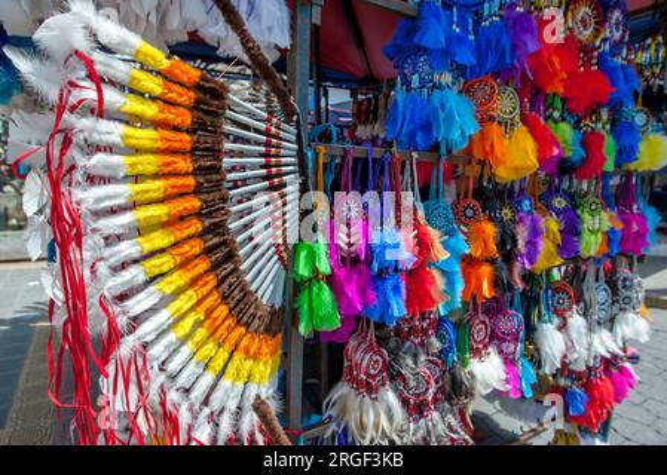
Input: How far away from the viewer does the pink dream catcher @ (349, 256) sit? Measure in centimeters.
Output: From the viewpoint of this photo, the pink dream catcher @ (349, 256) is 71 cm away.
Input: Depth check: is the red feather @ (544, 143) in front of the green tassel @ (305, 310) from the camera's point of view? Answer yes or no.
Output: No.
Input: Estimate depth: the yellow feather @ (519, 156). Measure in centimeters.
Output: The estimated depth of the yellow feather @ (519, 156) from the camera is 79 cm.
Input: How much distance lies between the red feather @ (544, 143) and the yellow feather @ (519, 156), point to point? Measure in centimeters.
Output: Measured point to point, the red feather @ (544, 143) and the yellow feather @ (519, 156) are 8 cm apart.
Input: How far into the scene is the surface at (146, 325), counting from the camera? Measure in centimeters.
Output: In this image, the depth of the surface at (146, 325) is roughly 49 cm.
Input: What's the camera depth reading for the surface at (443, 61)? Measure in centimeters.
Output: Measured from the camera, the surface at (443, 61) is 75 cm away.
